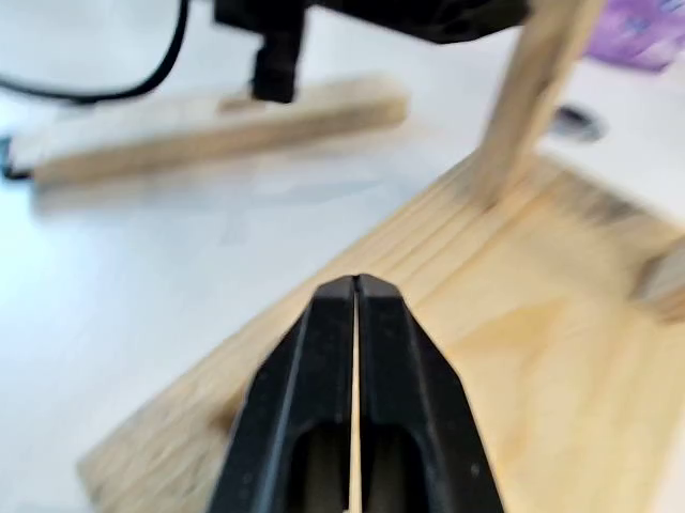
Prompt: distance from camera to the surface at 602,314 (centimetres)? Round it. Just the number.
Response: 15

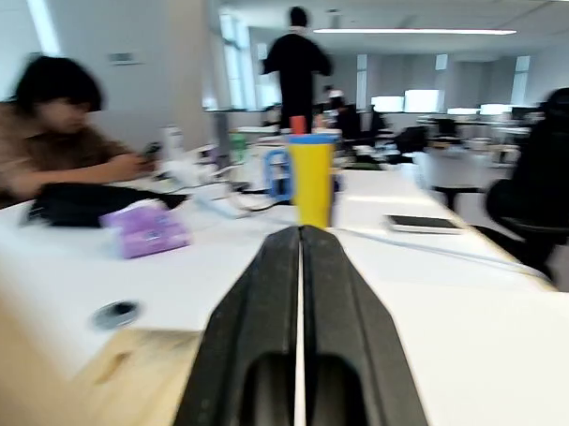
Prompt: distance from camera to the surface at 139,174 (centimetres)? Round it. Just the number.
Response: 108

